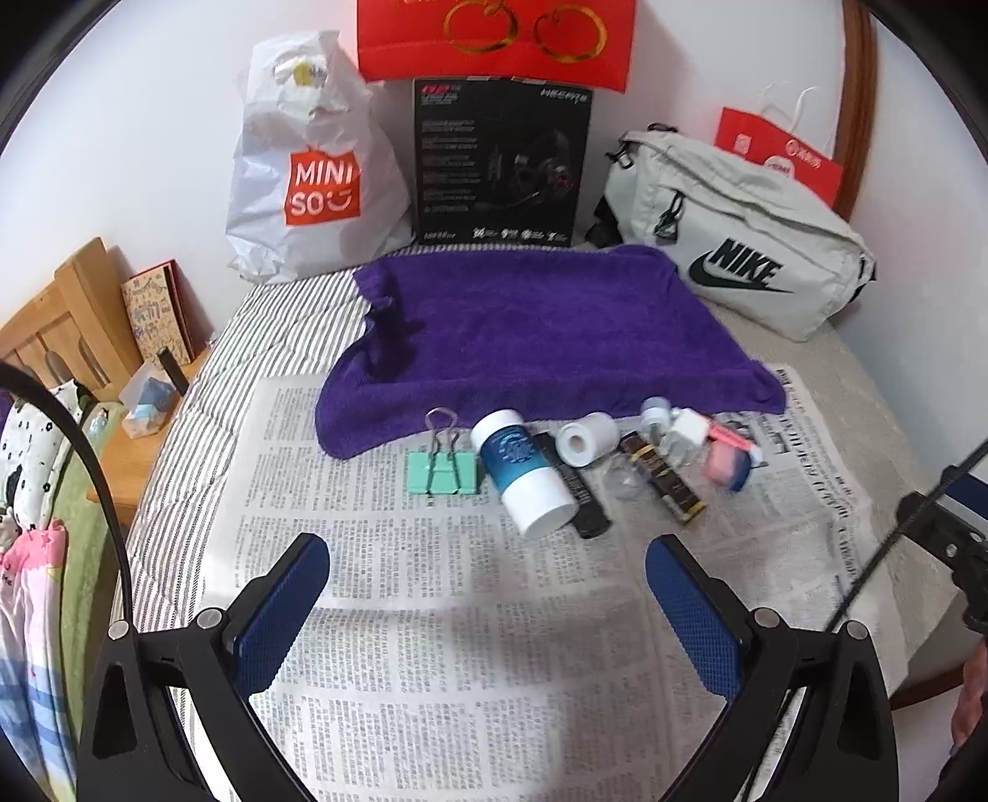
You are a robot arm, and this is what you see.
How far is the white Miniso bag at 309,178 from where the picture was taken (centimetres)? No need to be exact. 30cm
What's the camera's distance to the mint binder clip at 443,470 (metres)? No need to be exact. 0.23m
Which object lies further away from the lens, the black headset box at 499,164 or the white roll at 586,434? the black headset box
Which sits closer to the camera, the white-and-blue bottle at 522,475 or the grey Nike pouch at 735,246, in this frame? the white-and-blue bottle
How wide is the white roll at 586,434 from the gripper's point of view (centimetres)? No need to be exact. 3cm
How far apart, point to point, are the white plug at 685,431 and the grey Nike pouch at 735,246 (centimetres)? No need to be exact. 29cm
